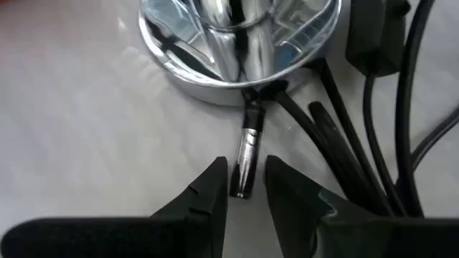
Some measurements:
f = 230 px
<question>How far is it, along the gripper's heading, from the fingertips to the round silver disc seen at (237, 72)?</question>
<answer>About 0.6 centimetres</answer>
<question>In the gripper's own frame, what's the up/down move from the current aim to the round silver disc seen at (237, 72)?</question>
<answer>Up by 4.4 centimetres</answer>
<question>How far apart sideways are the gripper tips and the round silver disc seen at (237, 72), and in what direction?</question>
<answer>Left by 0.7 centimetres</answer>
